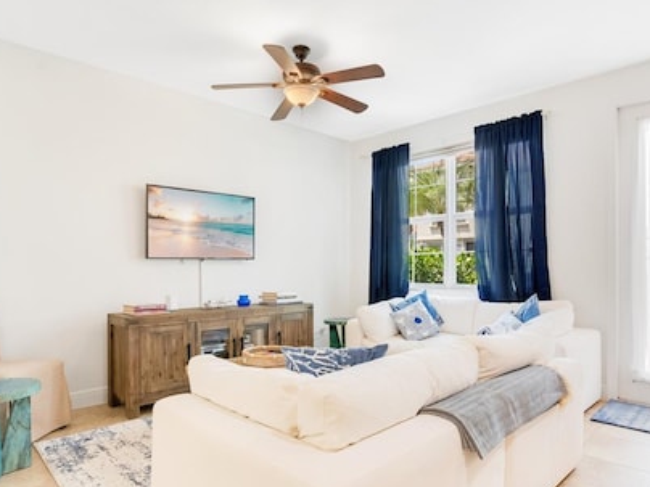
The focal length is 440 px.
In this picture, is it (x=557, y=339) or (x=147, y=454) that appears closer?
(x=147, y=454)

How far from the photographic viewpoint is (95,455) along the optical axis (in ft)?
8.44

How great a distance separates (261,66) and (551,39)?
2.17m

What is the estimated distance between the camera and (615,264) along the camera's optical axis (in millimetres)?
3614

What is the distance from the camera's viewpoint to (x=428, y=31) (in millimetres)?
3153

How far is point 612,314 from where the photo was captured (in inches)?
142

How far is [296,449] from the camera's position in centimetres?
119

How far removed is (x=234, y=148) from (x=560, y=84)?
10.3ft

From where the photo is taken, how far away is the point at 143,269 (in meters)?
3.97

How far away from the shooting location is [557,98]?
404 centimetres

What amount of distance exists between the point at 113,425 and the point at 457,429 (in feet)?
8.76

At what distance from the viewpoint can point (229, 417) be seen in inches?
56.8

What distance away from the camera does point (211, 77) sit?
3.95 m

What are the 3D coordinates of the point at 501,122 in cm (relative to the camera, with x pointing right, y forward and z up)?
(170, 432, 115)

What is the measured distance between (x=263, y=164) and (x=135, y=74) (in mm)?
1485

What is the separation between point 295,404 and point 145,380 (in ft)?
8.11

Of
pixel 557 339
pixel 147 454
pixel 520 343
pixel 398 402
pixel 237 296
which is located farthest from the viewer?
pixel 237 296

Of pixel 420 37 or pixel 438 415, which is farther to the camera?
pixel 420 37

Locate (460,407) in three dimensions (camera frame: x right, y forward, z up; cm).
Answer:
(46, 146, -56)

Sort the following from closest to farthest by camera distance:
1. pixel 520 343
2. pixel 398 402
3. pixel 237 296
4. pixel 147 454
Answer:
pixel 398 402
pixel 520 343
pixel 147 454
pixel 237 296

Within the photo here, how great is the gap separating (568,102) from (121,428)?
14.7 ft

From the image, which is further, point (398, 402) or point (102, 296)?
point (102, 296)

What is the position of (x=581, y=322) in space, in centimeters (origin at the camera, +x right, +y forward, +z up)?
(224, 377, -69)
